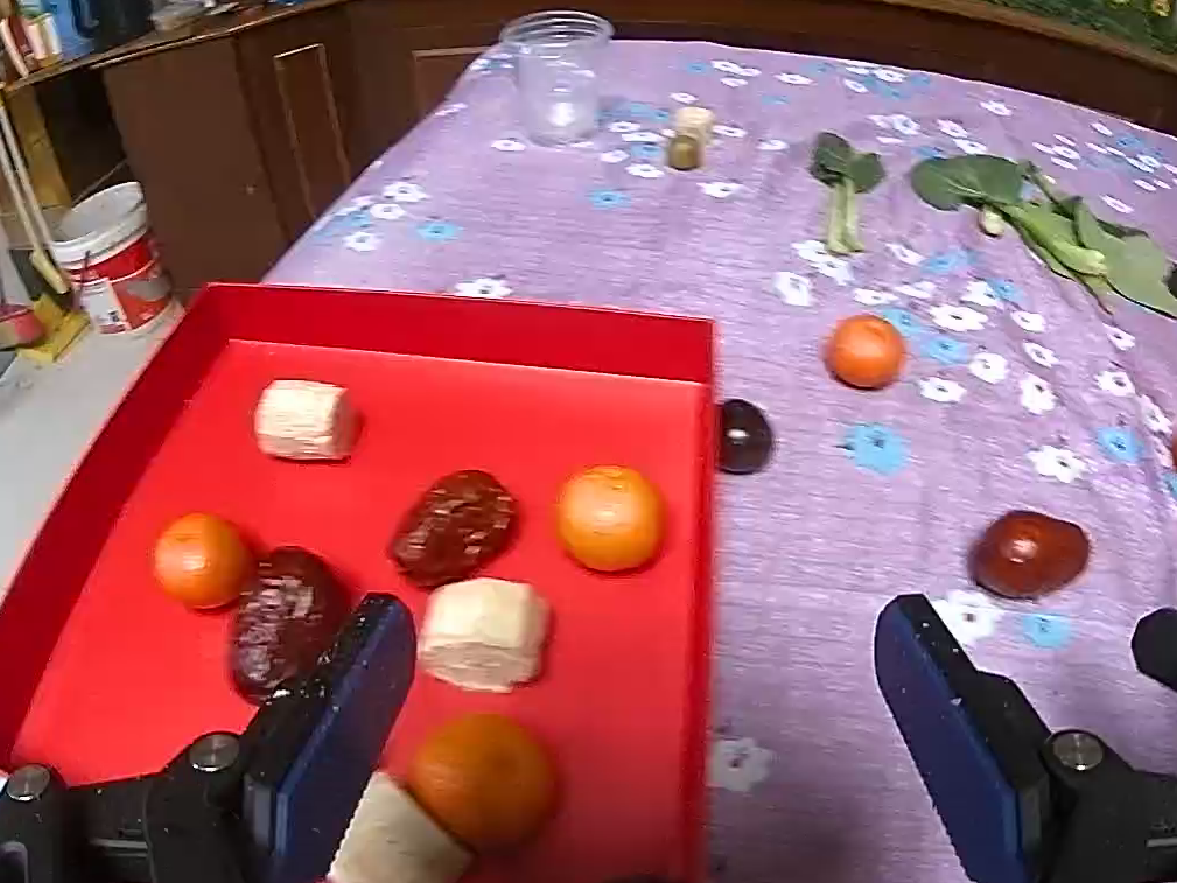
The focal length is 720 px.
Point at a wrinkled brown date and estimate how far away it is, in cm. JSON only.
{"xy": [459, 527], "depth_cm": 22.0}
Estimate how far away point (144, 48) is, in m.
1.060
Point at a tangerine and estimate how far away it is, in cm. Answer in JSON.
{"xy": [484, 775], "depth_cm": 15.5}
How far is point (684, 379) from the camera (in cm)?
30.0
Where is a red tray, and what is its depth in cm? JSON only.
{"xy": [96, 680], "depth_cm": 17.9}
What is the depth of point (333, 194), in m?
1.439
